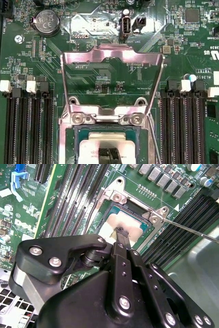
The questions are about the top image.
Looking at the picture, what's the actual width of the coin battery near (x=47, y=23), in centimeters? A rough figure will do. 2
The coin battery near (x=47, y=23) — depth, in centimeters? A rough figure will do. 17
